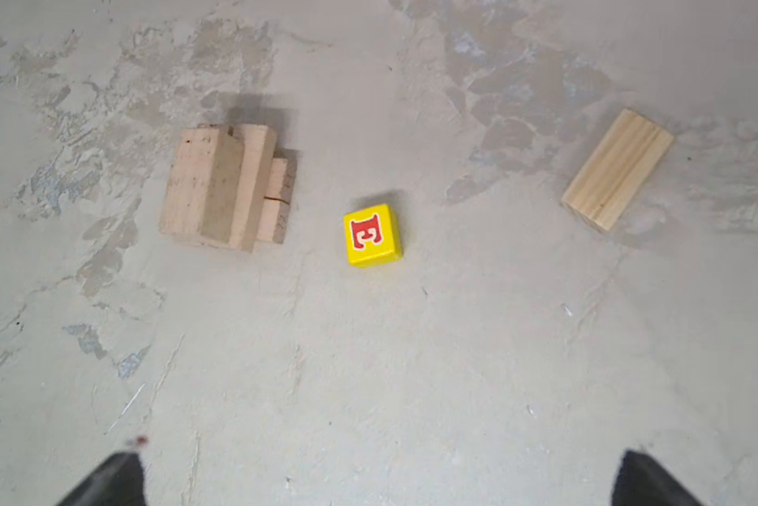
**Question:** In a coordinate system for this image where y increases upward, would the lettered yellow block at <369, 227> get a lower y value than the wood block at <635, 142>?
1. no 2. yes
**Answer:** 2

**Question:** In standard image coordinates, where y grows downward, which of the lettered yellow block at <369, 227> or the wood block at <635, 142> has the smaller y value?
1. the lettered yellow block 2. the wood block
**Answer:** 2

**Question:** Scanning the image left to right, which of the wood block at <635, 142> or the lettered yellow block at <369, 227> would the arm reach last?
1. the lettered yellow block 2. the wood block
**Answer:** 2

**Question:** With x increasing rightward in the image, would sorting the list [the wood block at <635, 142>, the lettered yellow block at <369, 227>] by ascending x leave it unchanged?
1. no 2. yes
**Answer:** 1

